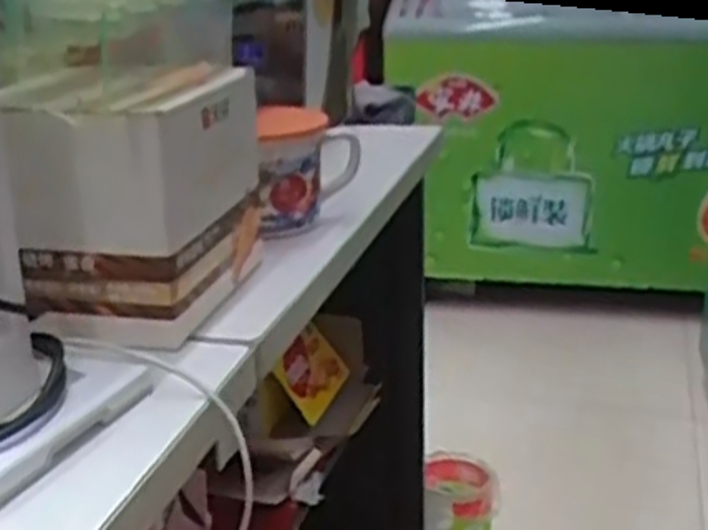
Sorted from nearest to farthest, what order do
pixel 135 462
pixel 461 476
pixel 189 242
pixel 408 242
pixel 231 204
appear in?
pixel 135 462 < pixel 189 242 < pixel 231 204 < pixel 408 242 < pixel 461 476

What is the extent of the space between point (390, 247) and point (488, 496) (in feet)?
3.354

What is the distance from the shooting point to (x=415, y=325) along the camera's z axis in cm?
125.2

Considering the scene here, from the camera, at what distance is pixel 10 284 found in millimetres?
497

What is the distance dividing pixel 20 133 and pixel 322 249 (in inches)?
12.00

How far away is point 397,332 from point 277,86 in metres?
0.347

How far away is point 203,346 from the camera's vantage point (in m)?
0.581

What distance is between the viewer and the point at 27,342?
0.517 metres

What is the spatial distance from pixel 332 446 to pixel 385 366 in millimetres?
170

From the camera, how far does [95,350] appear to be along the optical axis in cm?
52.7

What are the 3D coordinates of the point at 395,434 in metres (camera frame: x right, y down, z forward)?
(0.055, 0.225, 1.328)

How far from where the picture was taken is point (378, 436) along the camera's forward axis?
1.291 meters

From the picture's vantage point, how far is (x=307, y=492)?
1090 millimetres

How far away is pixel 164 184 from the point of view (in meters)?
0.532

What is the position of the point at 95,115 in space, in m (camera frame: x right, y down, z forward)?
(-0.131, -0.076, 0.503)

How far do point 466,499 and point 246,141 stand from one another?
4.701ft

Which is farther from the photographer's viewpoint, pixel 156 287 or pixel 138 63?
pixel 138 63

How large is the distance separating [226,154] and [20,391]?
0.642ft

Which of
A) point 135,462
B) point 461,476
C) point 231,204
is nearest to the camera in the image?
point 135,462

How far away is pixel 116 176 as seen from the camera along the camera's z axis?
1.735ft

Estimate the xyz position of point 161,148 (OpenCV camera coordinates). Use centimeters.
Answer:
(-10.1, -6.2, 52.6)

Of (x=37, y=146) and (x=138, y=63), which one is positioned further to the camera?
(x=138, y=63)
